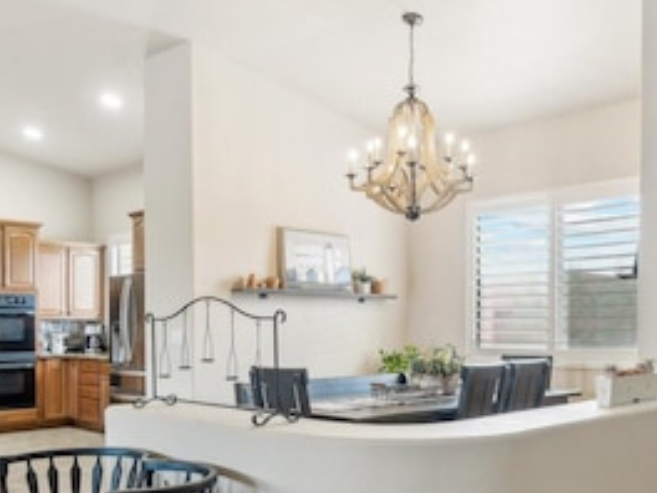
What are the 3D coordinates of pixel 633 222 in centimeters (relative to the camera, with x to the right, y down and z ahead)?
(241, -17, 575)

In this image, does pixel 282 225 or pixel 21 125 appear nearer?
pixel 282 225

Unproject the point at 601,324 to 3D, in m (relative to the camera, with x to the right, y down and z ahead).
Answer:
(2.22, 0.64, 5.83)

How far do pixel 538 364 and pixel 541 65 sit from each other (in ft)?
8.30

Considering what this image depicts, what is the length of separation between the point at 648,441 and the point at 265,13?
12.3ft

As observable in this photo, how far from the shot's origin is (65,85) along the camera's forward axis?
708cm

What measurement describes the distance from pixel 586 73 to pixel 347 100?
1978 millimetres

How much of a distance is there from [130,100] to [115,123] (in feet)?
2.67

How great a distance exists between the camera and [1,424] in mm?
8664

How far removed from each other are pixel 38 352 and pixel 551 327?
6.16 meters

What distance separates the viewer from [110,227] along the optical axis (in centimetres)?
988

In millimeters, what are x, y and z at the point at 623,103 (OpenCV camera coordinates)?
(2357, -1114, 5938)

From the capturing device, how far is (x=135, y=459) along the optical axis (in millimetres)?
2738

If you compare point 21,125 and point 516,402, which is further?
point 21,125

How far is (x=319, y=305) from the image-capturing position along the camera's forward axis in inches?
254

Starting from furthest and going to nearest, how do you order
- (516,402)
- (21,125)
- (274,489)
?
(21,125), (516,402), (274,489)

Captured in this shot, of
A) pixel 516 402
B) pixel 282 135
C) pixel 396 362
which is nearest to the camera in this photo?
pixel 516 402

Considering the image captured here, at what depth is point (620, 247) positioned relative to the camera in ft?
18.9

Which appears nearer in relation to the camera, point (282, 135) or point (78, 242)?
point (282, 135)

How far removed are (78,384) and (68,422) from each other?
0.56 m

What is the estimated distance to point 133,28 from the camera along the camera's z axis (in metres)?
5.66

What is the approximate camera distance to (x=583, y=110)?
6.18 meters

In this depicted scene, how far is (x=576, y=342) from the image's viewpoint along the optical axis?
5974 mm
